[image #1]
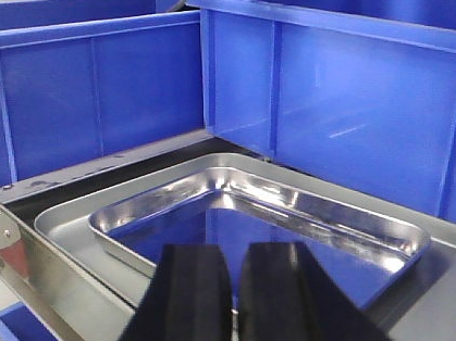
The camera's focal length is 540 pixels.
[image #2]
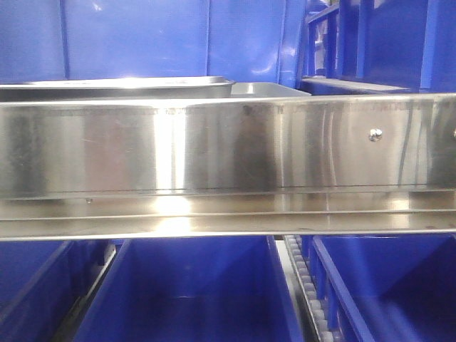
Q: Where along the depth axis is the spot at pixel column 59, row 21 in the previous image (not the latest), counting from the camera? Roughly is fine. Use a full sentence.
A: The camera sees the spot at pixel column 59, row 21 in the previous image (not the latest) at a depth of 840 mm.
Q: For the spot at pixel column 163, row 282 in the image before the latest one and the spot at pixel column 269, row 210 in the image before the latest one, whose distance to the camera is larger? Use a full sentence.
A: Measured from the camera, the farther of the spot at pixel column 163, row 282 in the image before the latest one and the spot at pixel column 269, row 210 in the image before the latest one is the spot at pixel column 269, row 210 in the image before the latest one.
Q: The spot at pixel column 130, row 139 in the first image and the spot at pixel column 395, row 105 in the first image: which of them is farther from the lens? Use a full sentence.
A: Between the spot at pixel column 130, row 139 in the first image and the spot at pixel column 395, row 105 in the first image, the object deeper in the scene is the spot at pixel column 130, row 139 in the first image.
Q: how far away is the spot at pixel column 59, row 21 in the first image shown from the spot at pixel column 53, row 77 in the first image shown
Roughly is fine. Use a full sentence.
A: The distance of the spot at pixel column 53, row 77 in the first image shown from the spot at pixel column 59, row 21 in the first image shown is about 312 mm.
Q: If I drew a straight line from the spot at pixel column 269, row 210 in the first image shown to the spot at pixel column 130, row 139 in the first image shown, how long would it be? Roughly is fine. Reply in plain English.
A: Straight-line distance, the spot at pixel column 269, row 210 in the first image shown to the spot at pixel column 130, row 139 in the first image shown: 229 mm.
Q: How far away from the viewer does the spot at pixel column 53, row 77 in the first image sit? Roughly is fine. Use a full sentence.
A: The image puts the spot at pixel column 53, row 77 in the first image at a depth of 572 mm.
